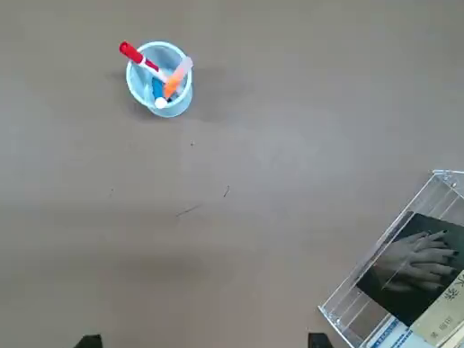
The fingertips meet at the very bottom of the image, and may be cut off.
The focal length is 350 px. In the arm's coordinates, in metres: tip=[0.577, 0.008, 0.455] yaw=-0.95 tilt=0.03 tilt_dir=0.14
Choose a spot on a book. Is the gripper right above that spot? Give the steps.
Book: at (441, 274)
Spot straight below the gripper: (220, 221)
Offset right in the picture ~ 0.305 m
Offset up in the picture ~ -0.061 m
Picture right, in the arm's axes = (cos(yaw), sin(yaw)) = (cos(-0.95), sin(-0.95)) = (0.582, -0.813)
Picture up, in the arm's axes = (-sin(yaw), cos(yaw)) = (0.813, 0.582)
Move = offset right * picture right + offset up * picture up = 0.305 * (0.582, -0.813) + (-0.061) * (0.813, 0.582) = (0.128, -0.283) m
Goal = tip + move = (0.577, 0.008) + (0.128, -0.283) = (0.705, -0.275) m
Length of the move = sqrt(0.128**2 + (-0.283)**2) = 0.311 m
Lined up (within 0.02 m)? 0.311 >= 0.02, so no
